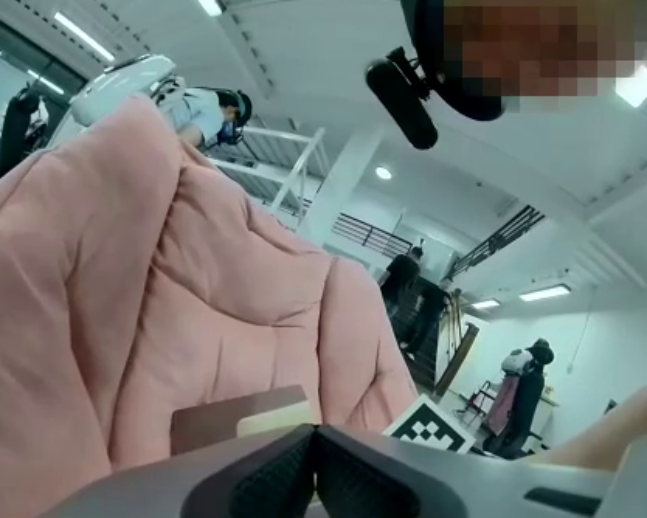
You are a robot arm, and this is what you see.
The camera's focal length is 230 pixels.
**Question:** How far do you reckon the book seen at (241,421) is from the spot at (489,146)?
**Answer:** Somewhere around 289.8 centimetres.

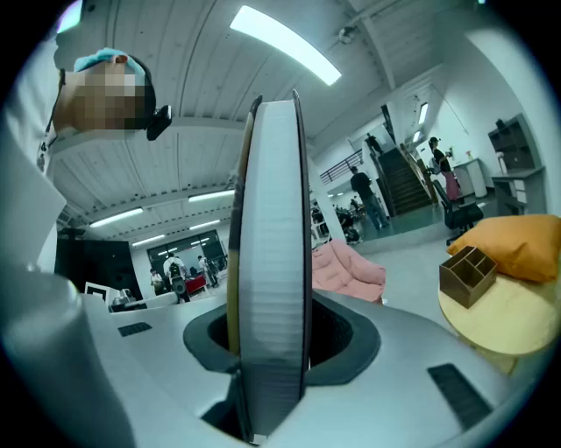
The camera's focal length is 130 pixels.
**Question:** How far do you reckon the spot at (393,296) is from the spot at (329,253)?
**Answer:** Somewhere around 101.0 centimetres.

